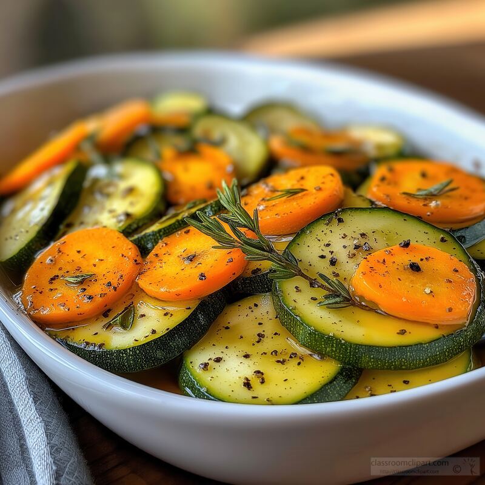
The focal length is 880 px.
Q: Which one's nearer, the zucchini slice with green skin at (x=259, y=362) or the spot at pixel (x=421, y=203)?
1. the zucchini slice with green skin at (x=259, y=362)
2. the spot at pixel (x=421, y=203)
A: 1
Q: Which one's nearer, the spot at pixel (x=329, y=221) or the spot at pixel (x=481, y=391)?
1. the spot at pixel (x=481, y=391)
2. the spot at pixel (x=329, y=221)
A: 1
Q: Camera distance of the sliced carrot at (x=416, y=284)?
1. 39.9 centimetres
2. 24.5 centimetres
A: 2
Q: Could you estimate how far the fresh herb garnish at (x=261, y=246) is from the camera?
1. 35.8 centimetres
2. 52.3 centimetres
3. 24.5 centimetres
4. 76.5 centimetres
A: 3
